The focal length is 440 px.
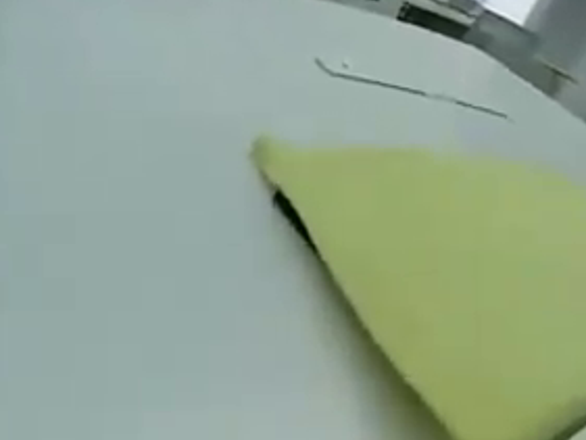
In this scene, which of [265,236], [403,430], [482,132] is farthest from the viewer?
[482,132]

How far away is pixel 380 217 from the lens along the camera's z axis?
0.23m

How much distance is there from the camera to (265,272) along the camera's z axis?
0.624 feet

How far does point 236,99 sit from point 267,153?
0.09 meters

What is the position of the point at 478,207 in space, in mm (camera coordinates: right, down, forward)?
(123, -10, 277)

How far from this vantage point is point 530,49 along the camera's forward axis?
2.33m

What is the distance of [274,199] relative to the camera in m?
0.24

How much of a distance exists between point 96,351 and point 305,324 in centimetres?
8.3

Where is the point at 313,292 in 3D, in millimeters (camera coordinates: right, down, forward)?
(9, 31, 186)

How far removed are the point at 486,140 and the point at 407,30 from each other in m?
0.66

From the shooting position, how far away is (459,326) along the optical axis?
0.571 feet

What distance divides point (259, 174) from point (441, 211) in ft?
0.37

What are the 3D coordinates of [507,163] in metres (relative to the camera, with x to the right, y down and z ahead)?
(0.200, -0.059, 0.385)

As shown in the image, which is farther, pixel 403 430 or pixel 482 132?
pixel 482 132

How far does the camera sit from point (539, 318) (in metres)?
0.19

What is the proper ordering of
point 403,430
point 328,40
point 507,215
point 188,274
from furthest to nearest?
point 328,40
point 507,215
point 188,274
point 403,430

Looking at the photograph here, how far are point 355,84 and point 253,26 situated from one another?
210 millimetres

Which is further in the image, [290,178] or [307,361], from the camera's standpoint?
[290,178]

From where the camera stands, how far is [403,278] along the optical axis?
0.19 meters

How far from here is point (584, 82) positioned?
358.0 centimetres

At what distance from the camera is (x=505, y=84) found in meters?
0.82

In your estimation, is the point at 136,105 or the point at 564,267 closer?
the point at 564,267

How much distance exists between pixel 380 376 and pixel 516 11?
6093mm
